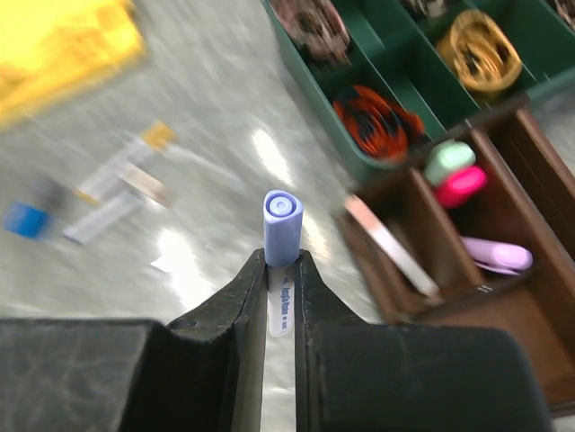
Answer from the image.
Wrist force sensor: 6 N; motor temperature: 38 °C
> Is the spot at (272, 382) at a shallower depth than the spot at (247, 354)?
no
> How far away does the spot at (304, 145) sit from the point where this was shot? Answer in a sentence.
I'd say 15.6in.
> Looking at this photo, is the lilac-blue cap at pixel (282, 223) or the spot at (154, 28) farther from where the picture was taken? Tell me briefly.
The spot at (154, 28).
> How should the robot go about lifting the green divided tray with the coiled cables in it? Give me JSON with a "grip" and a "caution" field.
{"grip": "hold it firmly by the outer rim", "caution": "keep it level so the coiled cables don't spill out"}
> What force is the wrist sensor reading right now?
The wrist force sensor is reading 6 N.
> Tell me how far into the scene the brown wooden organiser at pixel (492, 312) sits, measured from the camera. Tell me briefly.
Around 9.9in.
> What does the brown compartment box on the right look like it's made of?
Probably wood
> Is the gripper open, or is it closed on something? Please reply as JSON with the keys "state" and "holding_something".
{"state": "closed", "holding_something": true}
